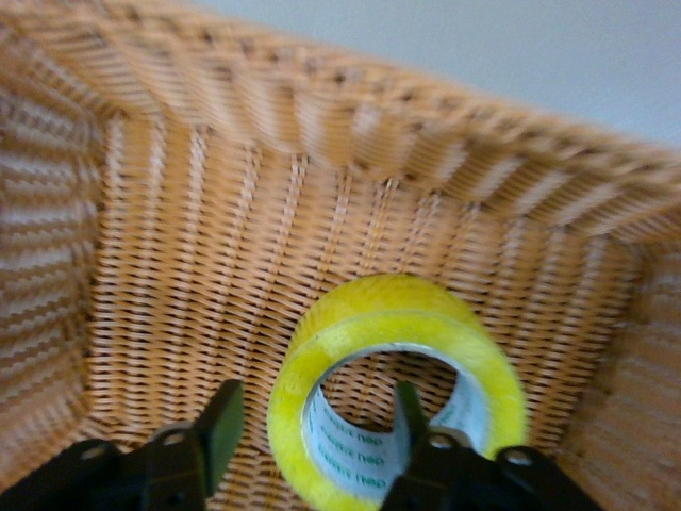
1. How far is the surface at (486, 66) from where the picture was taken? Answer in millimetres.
Roughly 188 mm from the viewpoint.
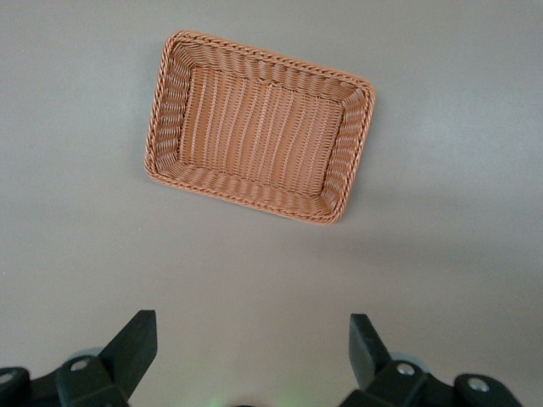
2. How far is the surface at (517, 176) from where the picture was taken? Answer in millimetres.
Roughly 594 mm from the viewpoint.
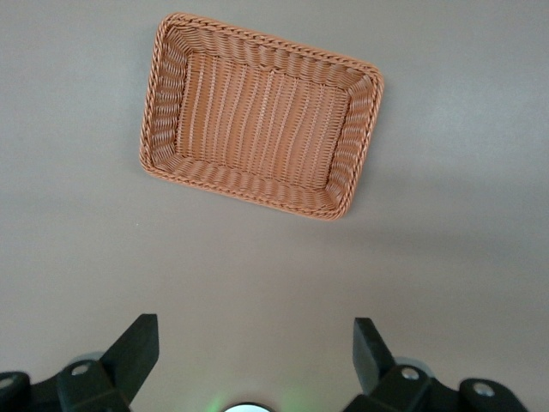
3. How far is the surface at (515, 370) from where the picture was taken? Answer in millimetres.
Roughly 658 mm from the viewpoint.
